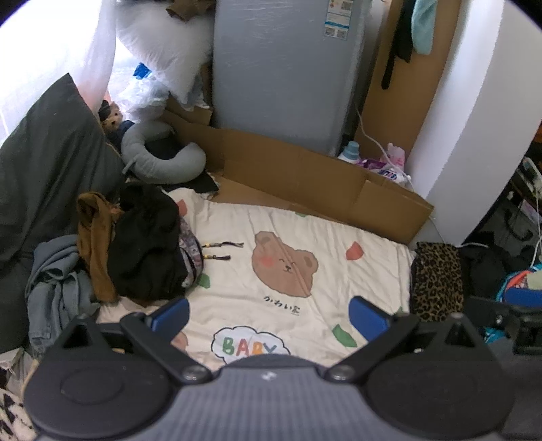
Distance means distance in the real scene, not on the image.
The vector from pixel <444, 248> to pixel <245, 177> has a length of 77.4cm.
The Euclidean distance from pixel <305, 48> to pixel <431, 330> measures 73.2cm.
Pixel <306, 319> lies at roughly 61.0cm from the camera.
From the lens, pixel <245, 177> is about 92.1cm away.
